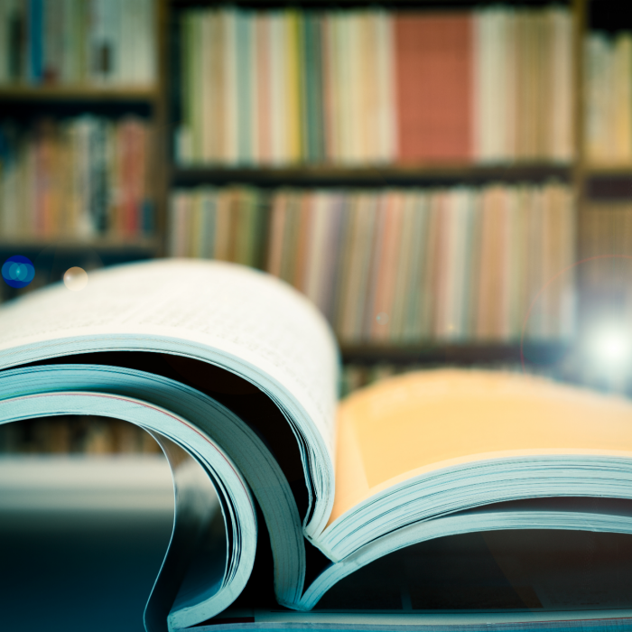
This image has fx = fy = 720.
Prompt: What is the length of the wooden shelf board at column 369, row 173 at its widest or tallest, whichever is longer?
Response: 0.600 m.

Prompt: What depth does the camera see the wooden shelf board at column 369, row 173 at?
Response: 1.066 m.

